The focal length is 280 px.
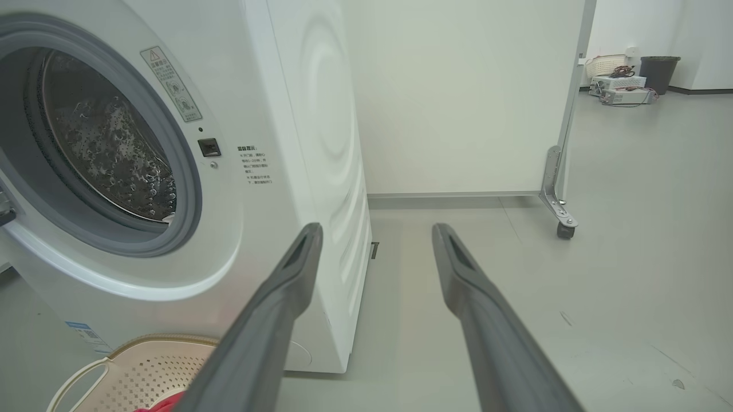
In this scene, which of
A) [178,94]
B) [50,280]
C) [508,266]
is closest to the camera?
[178,94]

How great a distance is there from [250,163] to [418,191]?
0.707 m

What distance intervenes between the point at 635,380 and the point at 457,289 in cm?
61.0

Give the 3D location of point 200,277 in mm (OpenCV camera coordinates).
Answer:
(-244, 77, 423)

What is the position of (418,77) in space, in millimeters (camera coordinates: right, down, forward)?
(153, -405, 762)

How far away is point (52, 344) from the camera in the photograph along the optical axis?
65.6 centimetres

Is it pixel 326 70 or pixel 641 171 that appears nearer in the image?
pixel 326 70

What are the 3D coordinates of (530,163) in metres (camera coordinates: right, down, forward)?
(0.502, -0.188, 0.830)

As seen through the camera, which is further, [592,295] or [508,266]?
[508,266]

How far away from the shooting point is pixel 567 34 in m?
0.660

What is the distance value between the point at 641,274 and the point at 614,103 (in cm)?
253.7

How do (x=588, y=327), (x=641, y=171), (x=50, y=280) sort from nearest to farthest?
1. (x=50, y=280)
2. (x=588, y=327)
3. (x=641, y=171)

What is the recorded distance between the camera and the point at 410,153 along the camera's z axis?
2.863ft

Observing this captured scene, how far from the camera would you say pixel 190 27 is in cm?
25.1

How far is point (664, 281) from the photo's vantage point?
60.1cm

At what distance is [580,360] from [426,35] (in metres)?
0.795

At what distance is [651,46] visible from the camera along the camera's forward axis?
2.554m

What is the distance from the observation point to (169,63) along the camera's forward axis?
27.2cm

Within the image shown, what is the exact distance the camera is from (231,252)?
37.8 cm

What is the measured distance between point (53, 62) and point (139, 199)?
0.219m

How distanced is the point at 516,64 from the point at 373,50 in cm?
37.3

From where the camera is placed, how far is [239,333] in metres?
0.065

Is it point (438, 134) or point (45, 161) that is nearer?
point (45, 161)
